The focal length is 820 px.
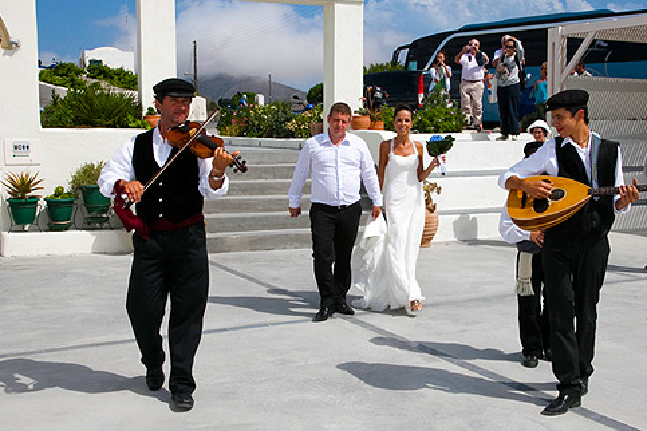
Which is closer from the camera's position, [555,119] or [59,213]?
[555,119]

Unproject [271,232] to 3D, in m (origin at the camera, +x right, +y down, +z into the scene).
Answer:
(-0.73, 0.23, 11.46)

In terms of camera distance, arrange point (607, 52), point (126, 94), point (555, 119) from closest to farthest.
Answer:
point (555, 119)
point (126, 94)
point (607, 52)

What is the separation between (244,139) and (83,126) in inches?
219

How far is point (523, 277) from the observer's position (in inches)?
224

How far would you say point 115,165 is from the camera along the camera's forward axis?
15.9ft

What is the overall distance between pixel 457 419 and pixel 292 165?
29.3ft

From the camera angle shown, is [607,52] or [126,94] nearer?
[126,94]

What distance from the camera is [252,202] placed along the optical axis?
12.0 metres

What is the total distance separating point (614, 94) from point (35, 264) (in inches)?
411

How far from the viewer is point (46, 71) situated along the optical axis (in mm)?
30658

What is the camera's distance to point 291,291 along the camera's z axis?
8544mm

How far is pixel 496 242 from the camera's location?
40.7ft

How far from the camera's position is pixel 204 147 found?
4.73 m

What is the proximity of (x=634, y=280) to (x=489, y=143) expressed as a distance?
4449 millimetres

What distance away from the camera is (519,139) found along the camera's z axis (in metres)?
13.6

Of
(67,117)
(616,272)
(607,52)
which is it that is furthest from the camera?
(607,52)

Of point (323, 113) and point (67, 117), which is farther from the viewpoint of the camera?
point (323, 113)

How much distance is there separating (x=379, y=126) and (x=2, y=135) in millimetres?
5810

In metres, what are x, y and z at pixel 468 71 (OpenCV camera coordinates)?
(2.89, -2.88, 16.27)

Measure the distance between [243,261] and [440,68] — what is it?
12.7 meters

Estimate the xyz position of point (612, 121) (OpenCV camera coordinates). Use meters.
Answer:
(5.26, -1.72, 14.68)

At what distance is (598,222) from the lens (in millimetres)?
4612
